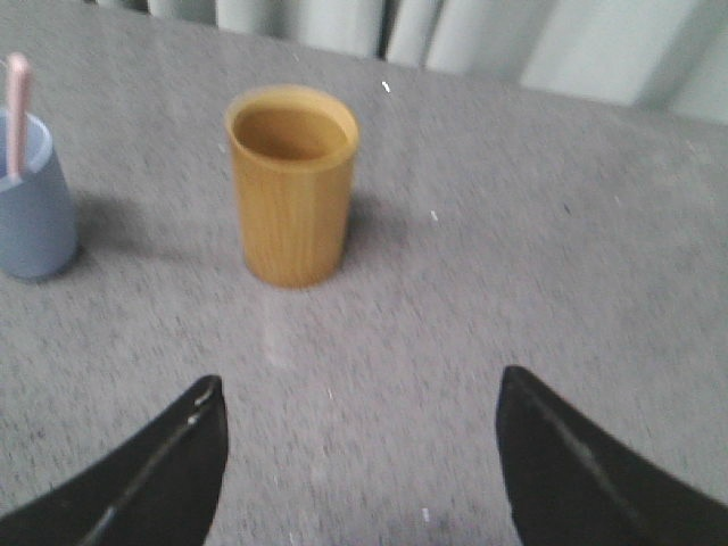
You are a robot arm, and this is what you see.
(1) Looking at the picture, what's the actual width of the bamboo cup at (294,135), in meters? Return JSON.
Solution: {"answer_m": 0.072}
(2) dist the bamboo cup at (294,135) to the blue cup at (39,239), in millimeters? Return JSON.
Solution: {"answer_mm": 182}
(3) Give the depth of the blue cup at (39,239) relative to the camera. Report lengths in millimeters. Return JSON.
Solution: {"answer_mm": 375}
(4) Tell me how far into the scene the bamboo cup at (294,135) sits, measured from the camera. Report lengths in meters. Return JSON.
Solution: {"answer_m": 0.385}
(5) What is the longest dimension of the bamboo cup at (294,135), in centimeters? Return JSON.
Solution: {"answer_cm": 14.1}
